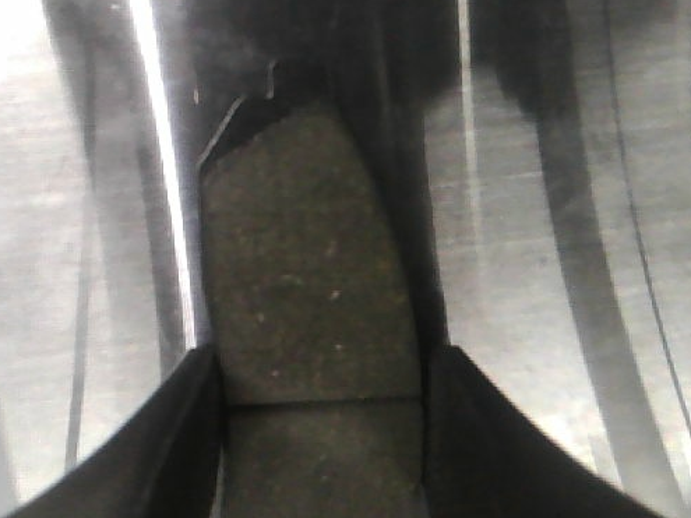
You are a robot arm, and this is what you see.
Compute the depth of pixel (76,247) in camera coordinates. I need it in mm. 125 millimeters
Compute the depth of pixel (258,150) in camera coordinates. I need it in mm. 110 millimeters
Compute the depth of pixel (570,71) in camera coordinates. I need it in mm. 122 millimeters
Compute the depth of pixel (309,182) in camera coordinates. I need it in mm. 110 millimeters
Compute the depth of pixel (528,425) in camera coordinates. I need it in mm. 89 millimeters
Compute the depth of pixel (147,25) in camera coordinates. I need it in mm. 115 millimeters
